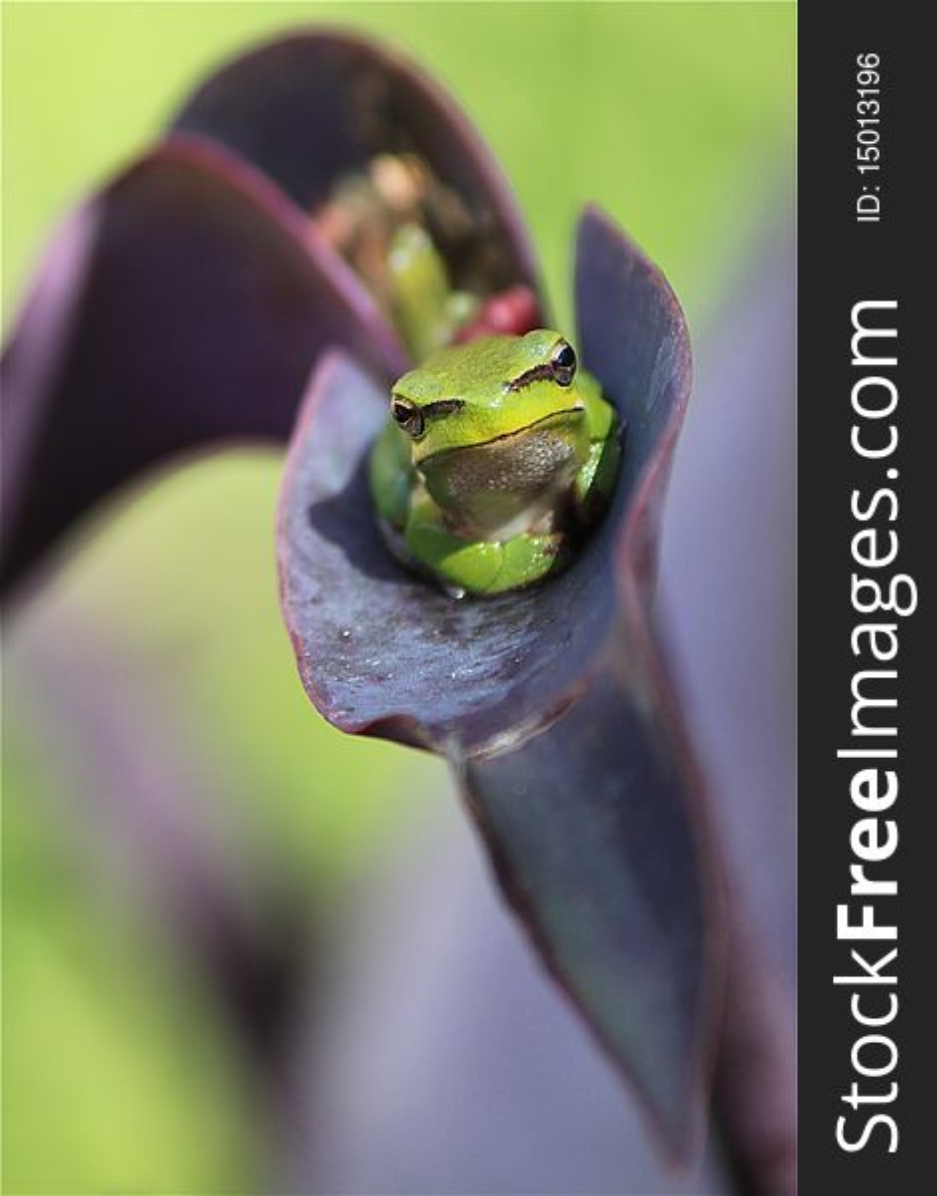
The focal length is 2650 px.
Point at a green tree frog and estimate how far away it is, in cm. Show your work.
Position in the image: (495, 461)
Endpoints: (429, 575), (565, 339)
Size in pixels = √((565 - 429)² + (575 - 339)²) = 272 px
Real size ≈ 1.9 cm
Distance from the camera = focal length × real size / size in pixels = 2650 × 1.9 / 272 = 18.5 cm
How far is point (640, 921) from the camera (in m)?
0.181
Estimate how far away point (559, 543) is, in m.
0.185
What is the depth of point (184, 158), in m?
0.216
